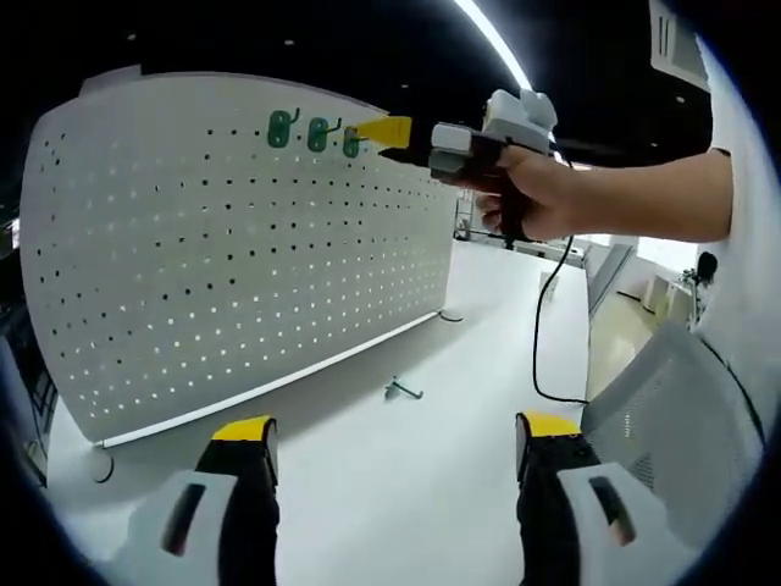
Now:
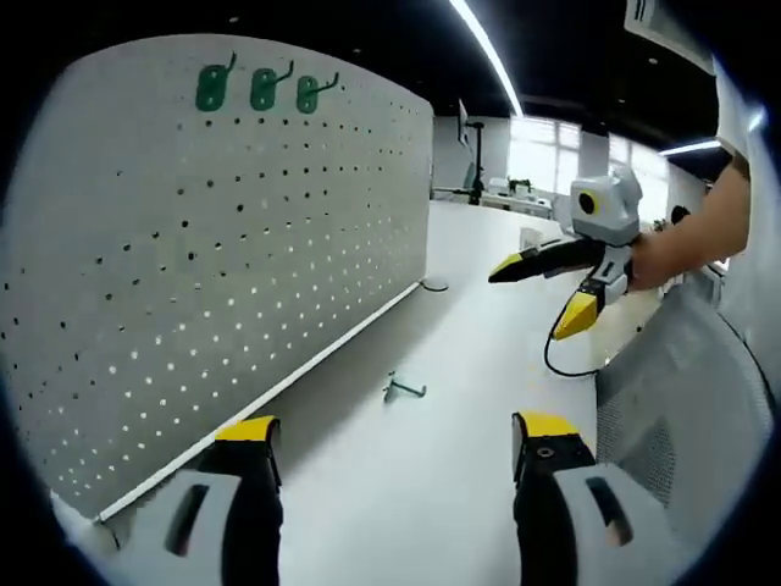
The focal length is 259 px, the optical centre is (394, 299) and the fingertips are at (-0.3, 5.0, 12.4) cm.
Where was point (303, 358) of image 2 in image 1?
[312, 359]
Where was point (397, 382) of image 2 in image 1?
[399, 384]
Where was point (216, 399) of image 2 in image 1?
[229, 375]
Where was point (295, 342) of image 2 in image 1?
[306, 344]
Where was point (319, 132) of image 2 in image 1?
[358, 173]
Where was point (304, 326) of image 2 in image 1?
[315, 332]
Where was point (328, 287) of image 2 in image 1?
[341, 304]
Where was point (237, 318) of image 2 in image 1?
[258, 313]
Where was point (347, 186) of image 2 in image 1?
[376, 218]
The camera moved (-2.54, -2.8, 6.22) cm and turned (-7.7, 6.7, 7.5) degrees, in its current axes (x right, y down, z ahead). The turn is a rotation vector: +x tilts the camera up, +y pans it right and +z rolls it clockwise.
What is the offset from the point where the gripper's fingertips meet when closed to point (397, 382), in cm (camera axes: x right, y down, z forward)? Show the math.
In image 1: (399, 384)
Lens distortion: small
With the camera's turn undone = (399, 384) rotated by (7.7, -6.7, -7.5) degrees = (378, 348)
Disparity in y = 348 - 382 = -34 px
Pixels from centre = 348 - 299 = 49 px
Depth = (focal length * move down - pixels from centre * move ahead) / disparity = (259 * (-2.8) - 49 * 6.22) / (-34) = (-725.2 - 304.78) / (-34) = -1029.98 / (-34) = 30.3 cm
Right of the camera ≈ 0.3 cm
Down from the camera ≈ 10.2 cm
From the fingertips = (right, down, depth) - fingertips = (0.3, 10.2, 30.3) - (-0.3, 5.0, 12.4) = (0.6, 5.2, 17.9) cm
If I closed now, would that point be between the fingertips? no
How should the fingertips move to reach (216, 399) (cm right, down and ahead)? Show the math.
In image 1: (229, 375)
Lens distortion: too large to triangulate
Depth ≈ 19.5 cm
Right of the camera ≈ -17.5 cm
Down from the camera ≈ 9.9 cm
From the fingertips = (right, down, depth) - fingertips = (-17.5, 9.9, 19.5) - (-0.3, 5.0, 12.4) = (-17.2, 4.9, 7.1) cm
If I closed now, would that point be between the fingertips? no
